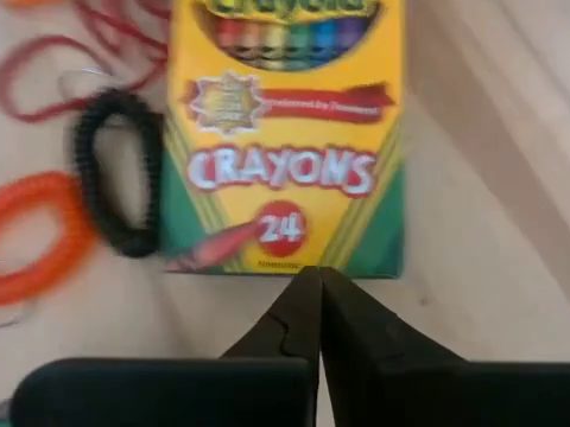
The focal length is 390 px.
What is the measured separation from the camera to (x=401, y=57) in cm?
11.7

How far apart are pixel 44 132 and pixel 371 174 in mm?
129

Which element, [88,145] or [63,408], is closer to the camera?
[63,408]

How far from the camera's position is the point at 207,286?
141 mm

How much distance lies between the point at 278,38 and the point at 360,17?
26 millimetres

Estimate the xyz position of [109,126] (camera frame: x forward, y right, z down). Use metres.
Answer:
(0.151, -0.069, -0.034)

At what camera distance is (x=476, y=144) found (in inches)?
5.57

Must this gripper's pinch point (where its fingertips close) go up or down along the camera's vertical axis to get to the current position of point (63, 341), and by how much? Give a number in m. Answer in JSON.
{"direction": "down", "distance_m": 0.028}

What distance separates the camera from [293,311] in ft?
0.25

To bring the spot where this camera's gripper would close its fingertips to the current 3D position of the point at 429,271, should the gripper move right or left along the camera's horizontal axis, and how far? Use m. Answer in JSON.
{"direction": "right", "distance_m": 0.040}

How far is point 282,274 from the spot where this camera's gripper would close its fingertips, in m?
0.01

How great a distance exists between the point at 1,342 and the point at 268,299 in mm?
102

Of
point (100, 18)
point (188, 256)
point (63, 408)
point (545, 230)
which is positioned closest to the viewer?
point (63, 408)

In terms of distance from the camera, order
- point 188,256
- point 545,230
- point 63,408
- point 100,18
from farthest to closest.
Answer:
point 100,18 → point 545,230 → point 188,256 → point 63,408

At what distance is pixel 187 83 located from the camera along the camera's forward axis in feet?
0.39

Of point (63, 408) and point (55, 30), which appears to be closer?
point (63, 408)

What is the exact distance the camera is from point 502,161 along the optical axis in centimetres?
14.0

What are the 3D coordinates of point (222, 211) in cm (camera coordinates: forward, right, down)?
(11.4, -1.8, 0.0)

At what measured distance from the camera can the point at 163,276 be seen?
0.14 meters

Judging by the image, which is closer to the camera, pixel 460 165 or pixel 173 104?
pixel 173 104

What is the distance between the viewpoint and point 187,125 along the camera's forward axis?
117 mm

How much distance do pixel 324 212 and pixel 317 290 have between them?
1.17 inches

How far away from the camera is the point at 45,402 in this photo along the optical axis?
3.5 cm

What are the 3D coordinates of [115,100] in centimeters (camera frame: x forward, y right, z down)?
(14.2, -6.3, -4.2)

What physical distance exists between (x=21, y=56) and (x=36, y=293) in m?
0.10

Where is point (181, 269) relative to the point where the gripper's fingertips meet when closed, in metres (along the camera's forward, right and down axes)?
(0.007, -0.043, -0.002)
